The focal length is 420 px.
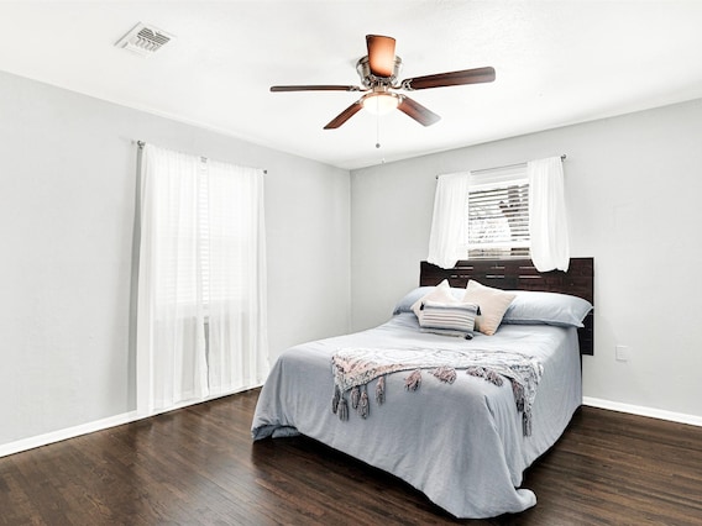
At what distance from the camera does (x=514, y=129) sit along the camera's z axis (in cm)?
397

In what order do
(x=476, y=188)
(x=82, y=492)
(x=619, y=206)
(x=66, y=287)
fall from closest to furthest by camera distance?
(x=82, y=492) → (x=66, y=287) → (x=619, y=206) → (x=476, y=188)

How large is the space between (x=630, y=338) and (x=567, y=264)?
0.78m

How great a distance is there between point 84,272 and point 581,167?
13.9ft

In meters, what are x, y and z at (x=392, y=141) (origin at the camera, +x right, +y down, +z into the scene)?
(0.42, -1.26, 4.35)

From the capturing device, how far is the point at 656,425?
3.24 metres

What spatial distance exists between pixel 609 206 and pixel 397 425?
2.75 metres

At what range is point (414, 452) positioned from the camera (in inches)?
88.3

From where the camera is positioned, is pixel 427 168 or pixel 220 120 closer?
pixel 220 120

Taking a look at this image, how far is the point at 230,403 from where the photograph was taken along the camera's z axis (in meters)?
3.80

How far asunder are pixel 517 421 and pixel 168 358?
273 centimetres

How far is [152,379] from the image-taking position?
11.3 feet

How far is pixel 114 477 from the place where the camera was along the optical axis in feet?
8.07

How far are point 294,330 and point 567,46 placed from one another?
12.0 feet

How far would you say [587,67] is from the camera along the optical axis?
2.77 metres

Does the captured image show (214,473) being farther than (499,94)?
No

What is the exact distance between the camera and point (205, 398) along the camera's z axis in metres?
3.84

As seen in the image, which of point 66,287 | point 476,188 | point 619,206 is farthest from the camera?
point 476,188

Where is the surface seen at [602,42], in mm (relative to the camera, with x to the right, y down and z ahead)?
(1458, -1281, 2464)

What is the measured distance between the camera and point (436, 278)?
4.63 metres

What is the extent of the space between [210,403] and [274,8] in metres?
3.19

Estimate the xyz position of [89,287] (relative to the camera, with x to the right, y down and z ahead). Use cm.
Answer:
(-198, 18, 317)

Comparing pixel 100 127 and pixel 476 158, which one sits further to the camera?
pixel 476 158
